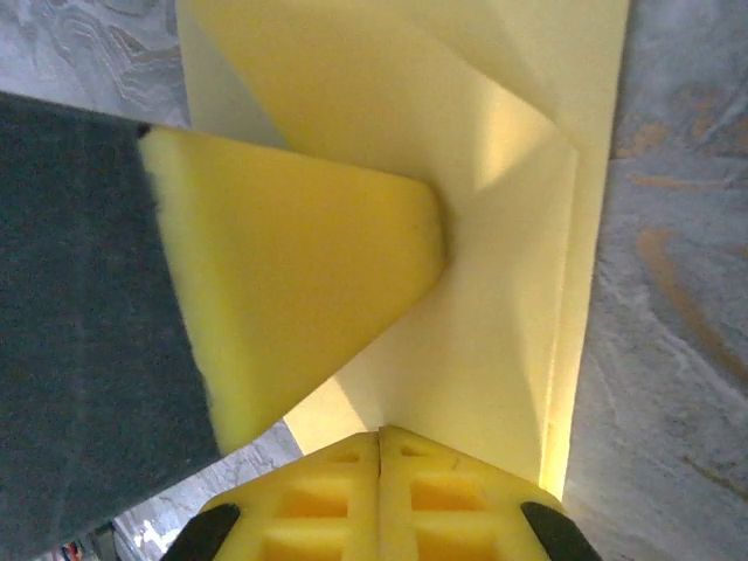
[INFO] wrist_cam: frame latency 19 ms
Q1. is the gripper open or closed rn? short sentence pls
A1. The gripper is closed.

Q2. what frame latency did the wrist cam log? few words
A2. 19 ms

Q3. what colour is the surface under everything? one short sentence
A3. The surface is grey with some brownish streaks.

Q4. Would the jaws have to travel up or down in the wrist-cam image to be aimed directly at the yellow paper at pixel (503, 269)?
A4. up

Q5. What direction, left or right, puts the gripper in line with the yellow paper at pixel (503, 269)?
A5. right

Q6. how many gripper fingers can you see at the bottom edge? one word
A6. Two

